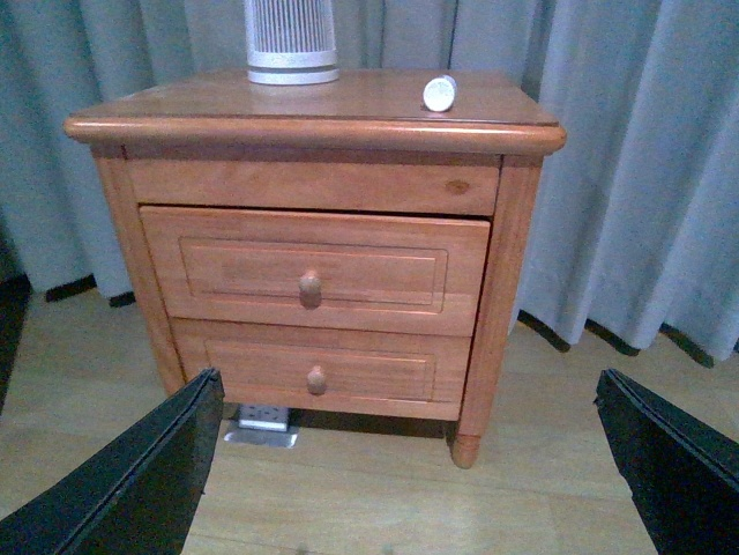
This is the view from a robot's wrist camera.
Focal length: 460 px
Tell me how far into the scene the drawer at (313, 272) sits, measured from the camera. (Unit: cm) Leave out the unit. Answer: 50.9
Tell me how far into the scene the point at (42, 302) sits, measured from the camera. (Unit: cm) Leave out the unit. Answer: 104.1
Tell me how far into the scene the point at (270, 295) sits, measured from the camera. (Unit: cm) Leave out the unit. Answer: 53.2
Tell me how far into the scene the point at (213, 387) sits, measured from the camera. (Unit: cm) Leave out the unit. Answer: 9.4
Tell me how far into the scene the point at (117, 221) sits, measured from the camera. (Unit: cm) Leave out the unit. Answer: 50.7
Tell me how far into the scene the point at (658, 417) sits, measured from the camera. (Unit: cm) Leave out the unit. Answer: 8.2
